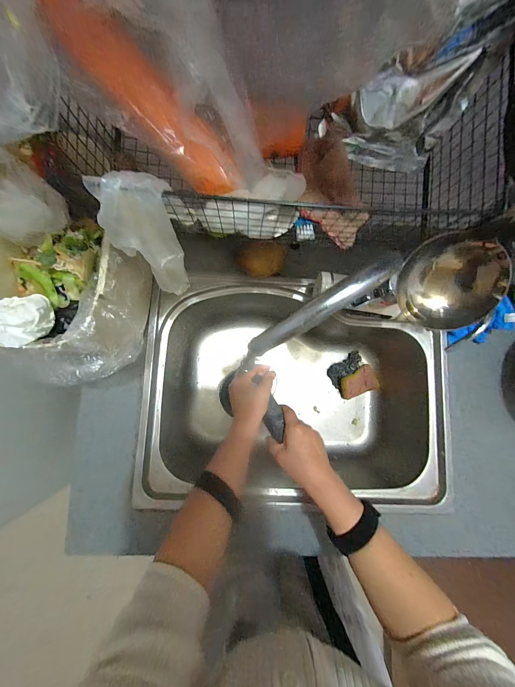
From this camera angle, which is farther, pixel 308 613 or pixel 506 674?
pixel 308 613

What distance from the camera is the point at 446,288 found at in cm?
23.4

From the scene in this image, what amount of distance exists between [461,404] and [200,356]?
22.58 inches

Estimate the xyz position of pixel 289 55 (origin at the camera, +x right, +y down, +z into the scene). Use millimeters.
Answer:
(25, -231, 203)

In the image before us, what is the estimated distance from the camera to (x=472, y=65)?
0.215 metres

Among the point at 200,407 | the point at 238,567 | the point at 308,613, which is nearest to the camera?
the point at 308,613

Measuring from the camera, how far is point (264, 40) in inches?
7.74

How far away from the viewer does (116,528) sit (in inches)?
17.02

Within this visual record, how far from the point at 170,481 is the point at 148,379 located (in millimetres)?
186

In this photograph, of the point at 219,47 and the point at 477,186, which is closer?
the point at 219,47

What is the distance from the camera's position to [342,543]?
0.320m

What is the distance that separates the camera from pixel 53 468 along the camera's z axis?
2.006 ft

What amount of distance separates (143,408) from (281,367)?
0.355 m

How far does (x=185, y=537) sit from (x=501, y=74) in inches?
21.48

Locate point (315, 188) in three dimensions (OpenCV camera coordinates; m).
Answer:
(0.062, -0.165, 0.271)

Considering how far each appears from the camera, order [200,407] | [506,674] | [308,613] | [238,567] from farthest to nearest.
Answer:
[200,407], [238,567], [308,613], [506,674]

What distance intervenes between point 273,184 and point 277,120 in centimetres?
5.6

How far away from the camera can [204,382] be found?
0.648m

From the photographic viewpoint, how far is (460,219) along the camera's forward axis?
0.797 feet

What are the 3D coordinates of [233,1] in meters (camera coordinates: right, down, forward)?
(-0.017, -0.241, 0.178)

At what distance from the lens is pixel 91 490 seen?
448 millimetres

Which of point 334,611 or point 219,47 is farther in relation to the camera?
point 334,611

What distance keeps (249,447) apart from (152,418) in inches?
7.85
